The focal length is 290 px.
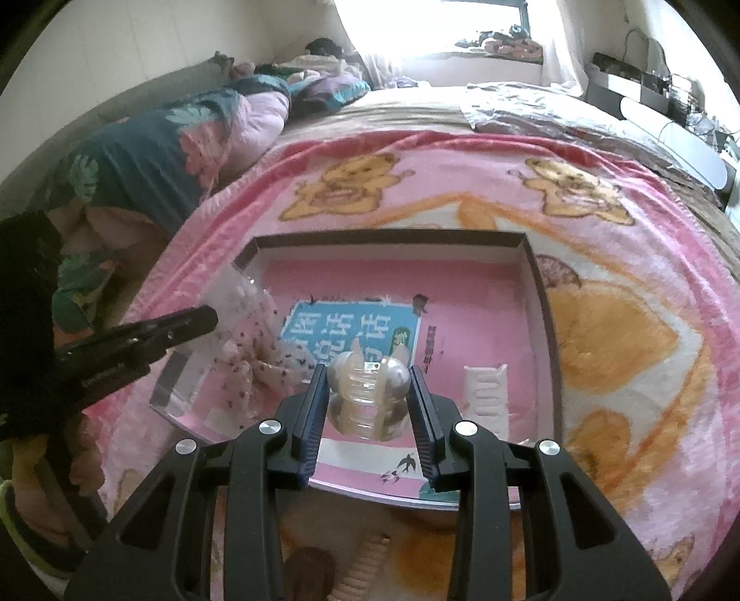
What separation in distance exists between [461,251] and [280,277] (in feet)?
0.646

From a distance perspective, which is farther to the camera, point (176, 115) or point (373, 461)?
point (176, 115)

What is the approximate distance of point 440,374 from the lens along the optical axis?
0.198 meters

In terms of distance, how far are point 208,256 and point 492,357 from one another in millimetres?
410

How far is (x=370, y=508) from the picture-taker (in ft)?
0.476

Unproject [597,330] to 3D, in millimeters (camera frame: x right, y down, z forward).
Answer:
(203, 23, 188)

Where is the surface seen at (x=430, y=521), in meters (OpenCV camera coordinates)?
(0.039, 0.133, 0.133)

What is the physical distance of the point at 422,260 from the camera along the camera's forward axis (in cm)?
27.8

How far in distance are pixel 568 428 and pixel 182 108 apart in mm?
779

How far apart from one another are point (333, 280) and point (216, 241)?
0.259 metres

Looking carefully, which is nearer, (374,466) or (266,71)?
(374,466)

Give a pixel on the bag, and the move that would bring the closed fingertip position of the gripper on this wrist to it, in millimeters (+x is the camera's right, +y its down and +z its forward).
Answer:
(238, 296), offset (-91, -42, 56)

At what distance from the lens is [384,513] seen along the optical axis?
0.141 meters

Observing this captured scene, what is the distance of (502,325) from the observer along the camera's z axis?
8.39 inches

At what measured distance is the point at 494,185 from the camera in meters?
0.359

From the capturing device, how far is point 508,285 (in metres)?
0.238

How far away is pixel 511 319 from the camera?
0.215 meters

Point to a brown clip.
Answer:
[310,573]

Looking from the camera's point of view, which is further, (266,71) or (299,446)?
(266,71)

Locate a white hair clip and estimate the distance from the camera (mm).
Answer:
[486,393], 144 mm
